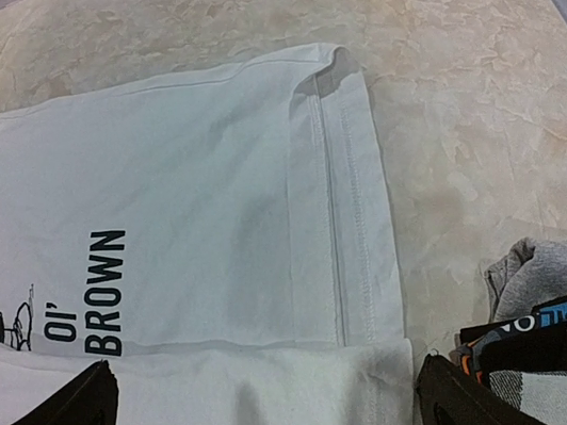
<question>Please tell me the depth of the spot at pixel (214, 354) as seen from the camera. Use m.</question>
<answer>0.211</answer>
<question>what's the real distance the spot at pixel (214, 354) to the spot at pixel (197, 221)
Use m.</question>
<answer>0.088</answer>
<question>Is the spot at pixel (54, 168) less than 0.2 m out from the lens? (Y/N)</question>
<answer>N</answer>
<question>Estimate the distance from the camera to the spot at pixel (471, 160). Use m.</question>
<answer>0.239</answer>
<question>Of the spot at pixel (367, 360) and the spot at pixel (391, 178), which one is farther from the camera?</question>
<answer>spot at pixel (391, 178)</answer>
